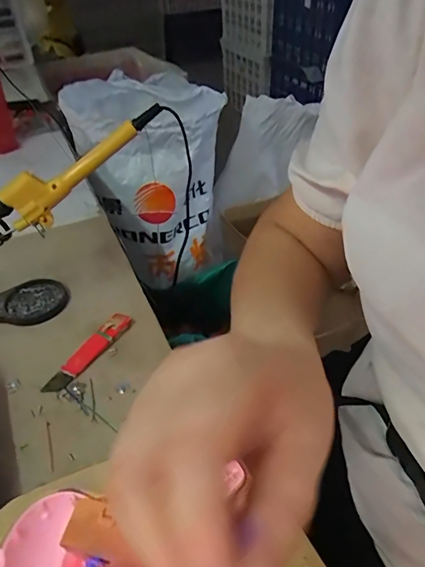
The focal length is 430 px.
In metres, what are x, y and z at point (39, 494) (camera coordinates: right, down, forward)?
(-0.107, 0.130, 0.264)

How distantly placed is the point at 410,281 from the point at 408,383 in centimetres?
7.3

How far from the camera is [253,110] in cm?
111.8

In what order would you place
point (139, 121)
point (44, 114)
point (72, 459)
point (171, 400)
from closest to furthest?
point (171, 400) → point (72, 459) → point (139, 121) → point (44, 114)

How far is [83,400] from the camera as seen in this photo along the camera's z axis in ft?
1.223

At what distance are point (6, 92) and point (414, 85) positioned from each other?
0.808 metres

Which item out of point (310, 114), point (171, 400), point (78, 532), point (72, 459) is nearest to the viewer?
point (171, 400)

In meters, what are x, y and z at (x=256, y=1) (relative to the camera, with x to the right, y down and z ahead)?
(0.249, -1.602, 2.441)

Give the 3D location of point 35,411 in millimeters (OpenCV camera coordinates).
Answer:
(-151, 109, 367)

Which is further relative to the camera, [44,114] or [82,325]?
[44,114]

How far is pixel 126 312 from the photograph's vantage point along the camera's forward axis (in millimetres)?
461

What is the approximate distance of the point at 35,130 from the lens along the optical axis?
2.701ft

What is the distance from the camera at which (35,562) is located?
25.0cm

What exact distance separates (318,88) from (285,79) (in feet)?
1.001

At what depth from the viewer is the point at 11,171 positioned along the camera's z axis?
2.672 feet

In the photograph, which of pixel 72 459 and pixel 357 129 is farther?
pixel 72 459

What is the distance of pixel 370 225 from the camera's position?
9.63 inches

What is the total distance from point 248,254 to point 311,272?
0.056 m

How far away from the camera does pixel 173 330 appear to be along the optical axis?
33.76 inches

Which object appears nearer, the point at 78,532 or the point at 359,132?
the point at 78,532

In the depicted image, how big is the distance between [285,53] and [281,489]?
8.666ft

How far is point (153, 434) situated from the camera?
0.120 m

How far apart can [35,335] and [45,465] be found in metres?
0.144
